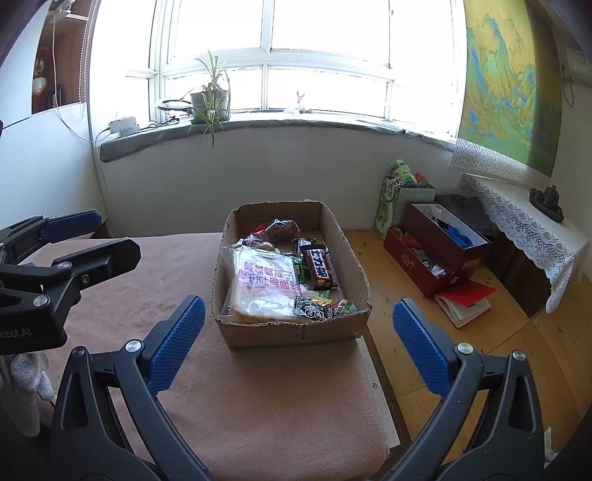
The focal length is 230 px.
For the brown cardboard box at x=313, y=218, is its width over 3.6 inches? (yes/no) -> yes
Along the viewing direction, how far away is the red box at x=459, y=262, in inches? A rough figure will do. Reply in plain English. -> About 22 inches.
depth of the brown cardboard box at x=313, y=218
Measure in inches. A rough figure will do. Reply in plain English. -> I'd estimate 17 inches.
